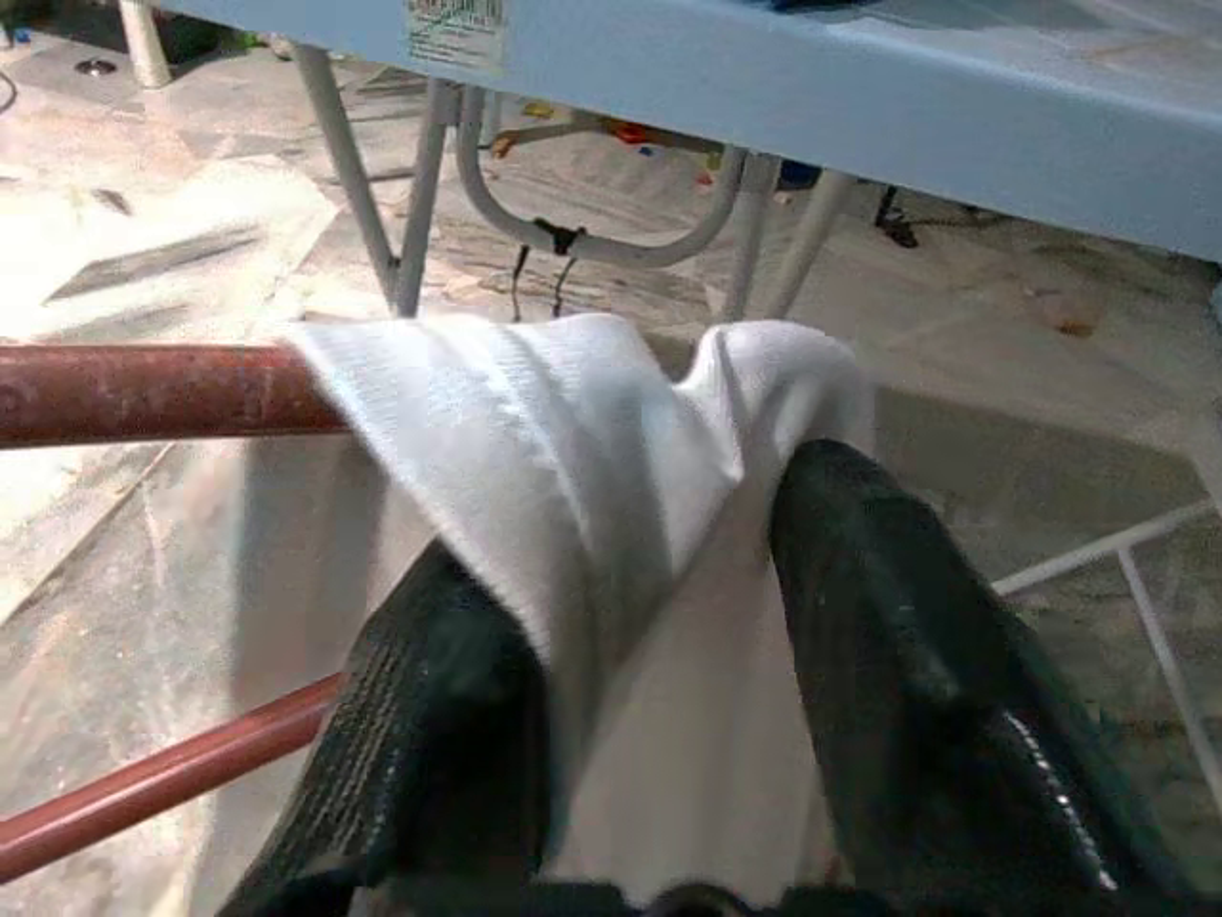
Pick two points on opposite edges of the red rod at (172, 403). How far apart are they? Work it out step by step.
True size ≈ 1.1 cm
Endpoints: (172, 346), (172, 438)
Size in pixels = 438 − 346 = 92 px
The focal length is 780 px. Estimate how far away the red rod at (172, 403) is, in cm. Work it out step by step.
Distance from the camera = focal length × true size ÷ size in pixels = 780 × 1.1 ÷ 92 = 9.3 cm
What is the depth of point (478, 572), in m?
0.06
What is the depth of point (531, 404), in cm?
6.9
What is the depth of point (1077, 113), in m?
0.25
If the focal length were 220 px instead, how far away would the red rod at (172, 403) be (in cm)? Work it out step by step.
Distance from the camera = focal length × true size ÷ size in pixels = 220 × 1.1 ÷ 92 = 2.6 cm
